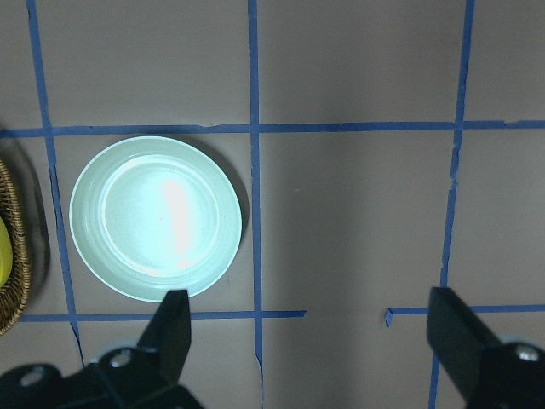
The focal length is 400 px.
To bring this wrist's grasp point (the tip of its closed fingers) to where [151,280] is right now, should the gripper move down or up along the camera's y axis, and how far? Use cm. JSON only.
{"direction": "down", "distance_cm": 5.8}

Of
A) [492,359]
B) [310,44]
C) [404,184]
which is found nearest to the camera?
[492,359]

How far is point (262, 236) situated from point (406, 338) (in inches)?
9.44

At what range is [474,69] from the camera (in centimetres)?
45.4

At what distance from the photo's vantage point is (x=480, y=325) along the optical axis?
117mm

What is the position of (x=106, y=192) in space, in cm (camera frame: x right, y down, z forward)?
(-20.4, -1.2, 46.9)

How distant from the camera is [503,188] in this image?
0.488 m

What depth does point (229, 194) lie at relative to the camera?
46.7cm

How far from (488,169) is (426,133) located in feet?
0.300

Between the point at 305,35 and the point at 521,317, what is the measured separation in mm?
456

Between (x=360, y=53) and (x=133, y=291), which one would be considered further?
(x=133, y=291)

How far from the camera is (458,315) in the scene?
0.123 meters

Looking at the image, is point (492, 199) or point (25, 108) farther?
point (492, 199)

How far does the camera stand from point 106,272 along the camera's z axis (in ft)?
1.583

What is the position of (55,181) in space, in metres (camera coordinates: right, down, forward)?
(-0.266, -0.025, 0.474)

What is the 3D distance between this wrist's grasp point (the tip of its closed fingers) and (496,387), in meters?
0.081

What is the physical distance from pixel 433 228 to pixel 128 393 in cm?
46.8

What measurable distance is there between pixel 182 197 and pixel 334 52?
0.241 meters

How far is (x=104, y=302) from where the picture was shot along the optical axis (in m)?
0.510

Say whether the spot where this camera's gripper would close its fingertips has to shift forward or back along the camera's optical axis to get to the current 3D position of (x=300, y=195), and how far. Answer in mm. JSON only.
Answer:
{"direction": "forward", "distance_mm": 324}

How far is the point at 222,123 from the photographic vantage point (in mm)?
462

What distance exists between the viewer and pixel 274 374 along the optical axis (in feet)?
1.773

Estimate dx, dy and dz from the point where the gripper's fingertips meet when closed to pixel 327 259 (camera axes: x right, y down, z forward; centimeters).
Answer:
(5.0, 3.3, 34.5)

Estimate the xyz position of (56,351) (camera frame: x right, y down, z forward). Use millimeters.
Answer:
(-295, 197, 526)

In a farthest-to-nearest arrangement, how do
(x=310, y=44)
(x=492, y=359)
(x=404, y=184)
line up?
(x=404, y=184) → (x=310, y=44) → (x=492, y=359)

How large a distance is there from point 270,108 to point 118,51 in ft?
0.588
